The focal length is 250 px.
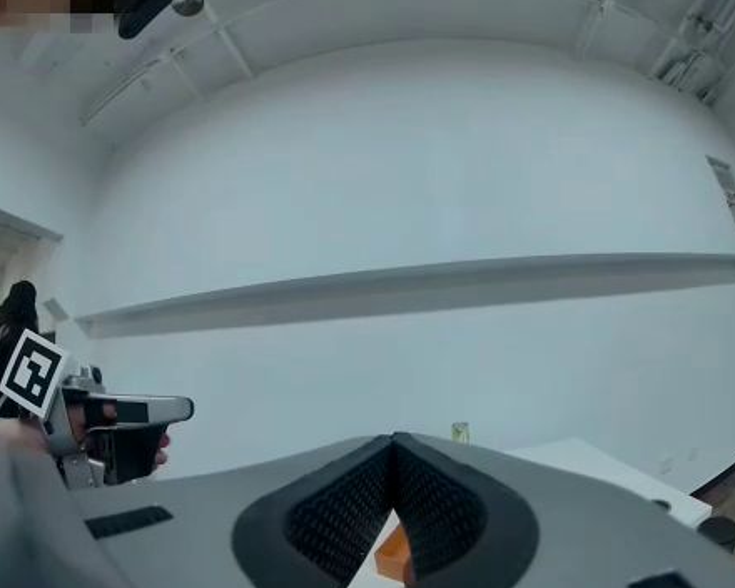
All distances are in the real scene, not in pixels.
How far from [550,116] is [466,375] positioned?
1.352 m

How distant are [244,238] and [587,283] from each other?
1.560 meters

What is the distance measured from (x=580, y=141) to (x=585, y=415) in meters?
1.294

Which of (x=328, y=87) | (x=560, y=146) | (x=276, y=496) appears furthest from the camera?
(x=328, y=87)

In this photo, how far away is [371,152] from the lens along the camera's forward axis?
3.503 ft

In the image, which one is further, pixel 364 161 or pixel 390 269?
pixel 364 161

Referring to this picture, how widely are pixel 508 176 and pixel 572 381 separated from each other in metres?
0.911

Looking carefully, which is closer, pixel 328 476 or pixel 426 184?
pixel 328 476

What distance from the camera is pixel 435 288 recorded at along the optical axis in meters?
1.021

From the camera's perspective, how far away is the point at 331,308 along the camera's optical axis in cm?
109.1

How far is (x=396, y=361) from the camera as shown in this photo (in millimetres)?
983

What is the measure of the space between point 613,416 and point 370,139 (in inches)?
66.07

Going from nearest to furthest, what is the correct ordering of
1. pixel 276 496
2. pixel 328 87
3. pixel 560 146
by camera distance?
pixel 276 496, pixel 560 146, pixel 328 87

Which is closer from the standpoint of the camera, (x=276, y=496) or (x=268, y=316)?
(x=276, y=496)

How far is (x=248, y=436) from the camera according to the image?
3.398 feet

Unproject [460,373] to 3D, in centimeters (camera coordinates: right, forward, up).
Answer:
(36.3, 92.1, -31.4)

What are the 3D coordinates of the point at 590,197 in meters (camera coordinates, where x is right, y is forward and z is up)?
(0.952, 0.822, 0.440)

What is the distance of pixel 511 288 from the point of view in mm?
957

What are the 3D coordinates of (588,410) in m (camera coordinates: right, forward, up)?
(0.922, 0.760, -0.483)

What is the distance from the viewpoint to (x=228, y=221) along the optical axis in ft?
3.759

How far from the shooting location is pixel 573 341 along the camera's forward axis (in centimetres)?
84.6

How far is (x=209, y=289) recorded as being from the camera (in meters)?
1.079

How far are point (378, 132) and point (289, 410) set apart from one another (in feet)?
4.335
